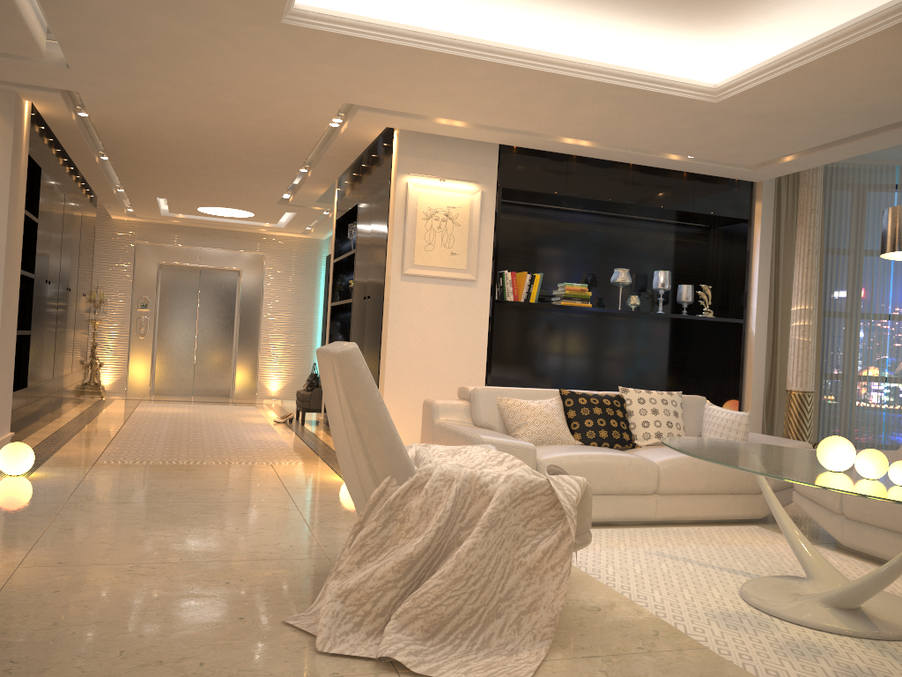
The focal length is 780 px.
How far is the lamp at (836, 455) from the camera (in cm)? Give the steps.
Edges: (816, 453), (856, 453)
Actual span ≈ 16.2 cm
Span in pixels = 856 - 816 = 40 px
Distance from the camera = focal length * actual span / span in pixels = 780 * 16.2 / 40 = 315.9 cm
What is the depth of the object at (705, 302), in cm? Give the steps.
Edges: (703, 284), (706, 316)
Actual span ≈ 29.7 cm
Span in pixels = sqrt((706 - 703)^2 + (316 - 284)^2) = 32 px
Distance from the camera = focal length * actual span / span in pixels = 780 * 29.7 / 32 = 723.9 cm
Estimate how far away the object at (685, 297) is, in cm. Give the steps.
Edges: (686, 284), (684, 314)
Actual span ≈ 28.8 cm
Span in pixels = sqrt((686 - 684)^2 + (314 - 284)^2) = 30 px
Distance from the camera = focal length * actual span / span in pixels = 780 * 28.8 / 30 = 748.8 cm
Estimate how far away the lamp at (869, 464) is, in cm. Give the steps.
Edges: (854, 464), (889, 464)
Actual span ≈ 13.6 cm
Span in pixels = 889 - 854 = 35 px
Distance from the camera = focal length * actual span / span in pixels = 780 * 13.6 / 35 = 303.1 cm
